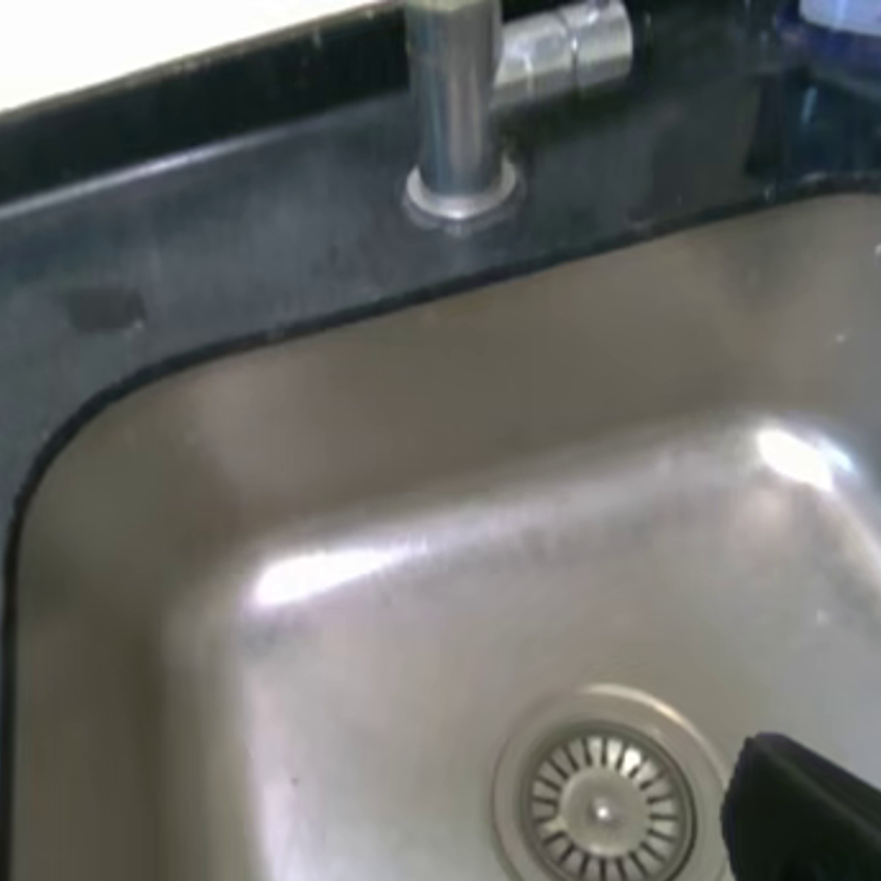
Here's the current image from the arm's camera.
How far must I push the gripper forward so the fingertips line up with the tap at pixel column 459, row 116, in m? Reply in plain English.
Close to 0.311 m.
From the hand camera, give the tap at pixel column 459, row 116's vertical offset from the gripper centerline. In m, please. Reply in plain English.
Around 0.037 m up, I think.
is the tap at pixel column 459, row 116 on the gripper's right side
yep
